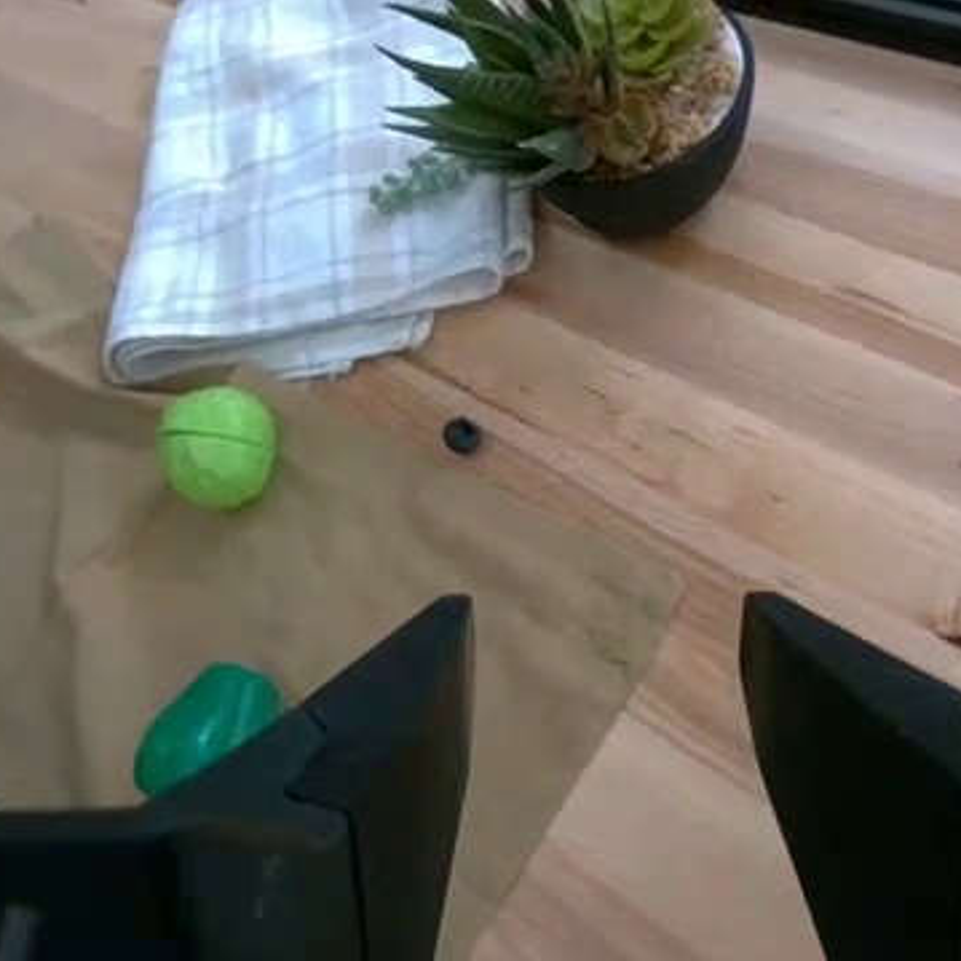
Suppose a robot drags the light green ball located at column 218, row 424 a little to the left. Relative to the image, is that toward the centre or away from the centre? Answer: away from the centre
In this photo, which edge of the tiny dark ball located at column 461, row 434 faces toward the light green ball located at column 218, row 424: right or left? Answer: left
